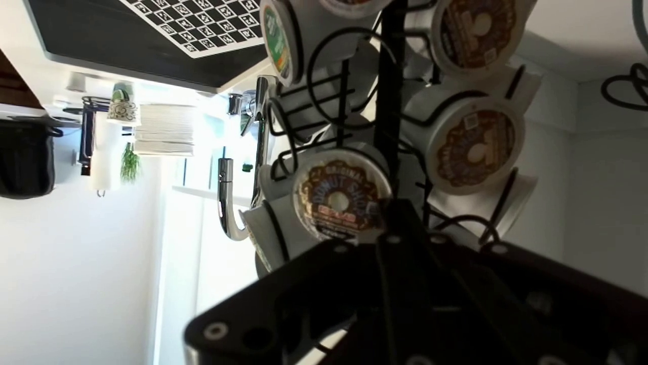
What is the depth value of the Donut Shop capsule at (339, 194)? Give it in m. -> 0.176 m
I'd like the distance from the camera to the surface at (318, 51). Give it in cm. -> 20.6 cm
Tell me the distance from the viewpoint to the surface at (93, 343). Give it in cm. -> 260.9 cm
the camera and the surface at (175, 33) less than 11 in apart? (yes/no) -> no
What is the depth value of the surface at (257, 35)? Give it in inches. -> 19.1 in
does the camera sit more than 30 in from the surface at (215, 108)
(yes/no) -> yes
